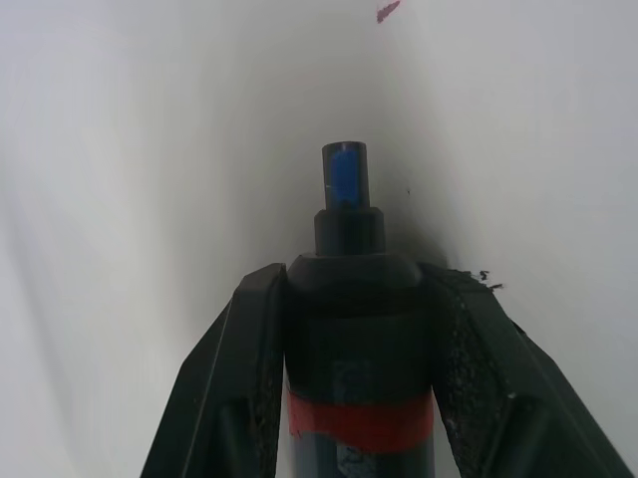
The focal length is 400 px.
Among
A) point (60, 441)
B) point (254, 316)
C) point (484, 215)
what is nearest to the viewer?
point (254, 316)

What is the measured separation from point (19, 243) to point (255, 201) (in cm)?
10.1

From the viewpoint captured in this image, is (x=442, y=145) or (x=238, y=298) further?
(x=442, y=145)

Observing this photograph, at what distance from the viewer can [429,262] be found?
0.338 ft

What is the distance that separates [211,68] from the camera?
122 millimetres

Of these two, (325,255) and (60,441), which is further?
(60,441)

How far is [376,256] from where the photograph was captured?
87mm

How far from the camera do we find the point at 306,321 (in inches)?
3.20

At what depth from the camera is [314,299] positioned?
8.1 cm

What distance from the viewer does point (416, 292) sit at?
83 mm

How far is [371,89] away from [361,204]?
3.9 cm

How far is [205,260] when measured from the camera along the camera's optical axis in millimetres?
127

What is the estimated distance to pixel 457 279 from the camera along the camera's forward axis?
3.27 inches

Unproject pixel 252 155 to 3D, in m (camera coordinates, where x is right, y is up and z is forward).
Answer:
(-0.020, 0.026, 0.120)

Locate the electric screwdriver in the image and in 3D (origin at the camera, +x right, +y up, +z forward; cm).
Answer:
(357, 339), at (0.8, -1.9, 7.7)

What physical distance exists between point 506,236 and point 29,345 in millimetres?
175

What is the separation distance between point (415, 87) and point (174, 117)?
76 millimetres

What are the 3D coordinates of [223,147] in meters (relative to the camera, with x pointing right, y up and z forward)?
(-0.029, 0.029, 0.123)
